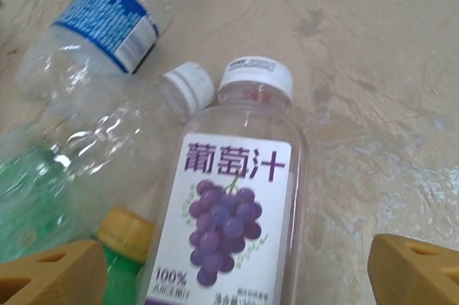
Should a planner that only sees the left half of the picture be able to grasp the crushed green-tinted bottle at (x=8, y=208)? yes
From the camera's view, which of the two is not the leftmost: the crushed green-tinted bottle at (x=8, y=208) or the purple grape label at (x=235, y=182)? the purple grape label
